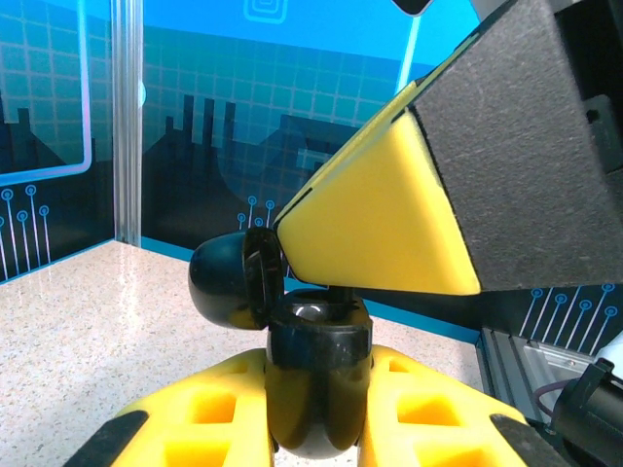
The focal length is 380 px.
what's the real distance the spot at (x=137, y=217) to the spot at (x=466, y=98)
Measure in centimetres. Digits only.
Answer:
83.0
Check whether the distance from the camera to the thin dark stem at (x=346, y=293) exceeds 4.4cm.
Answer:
Yes.
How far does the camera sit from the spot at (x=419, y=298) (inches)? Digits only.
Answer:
26.7
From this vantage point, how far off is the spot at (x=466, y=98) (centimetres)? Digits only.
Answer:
6.5
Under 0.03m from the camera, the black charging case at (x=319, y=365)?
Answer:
No.
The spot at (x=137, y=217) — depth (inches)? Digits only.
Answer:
31.3
